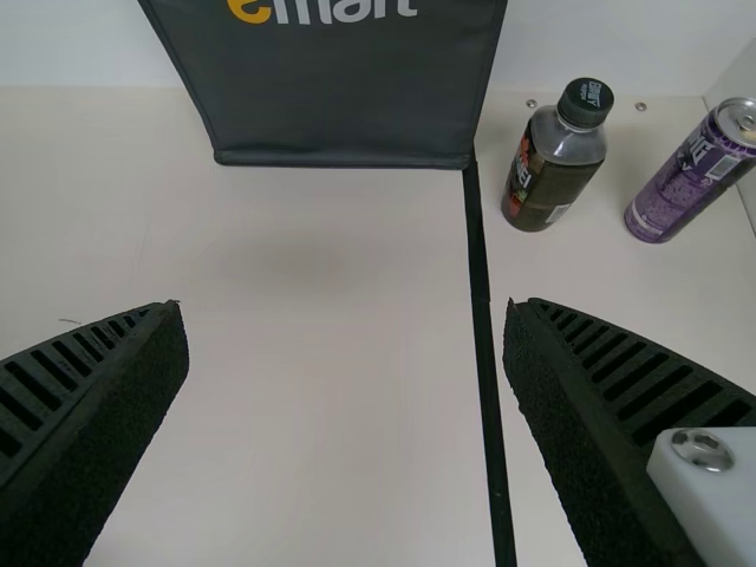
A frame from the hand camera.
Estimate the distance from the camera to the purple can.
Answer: Around 0.383 metres.
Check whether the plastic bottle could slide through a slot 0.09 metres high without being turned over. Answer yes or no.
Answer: No
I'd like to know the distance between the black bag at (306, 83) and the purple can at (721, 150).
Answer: Approximately 0.371 metres.
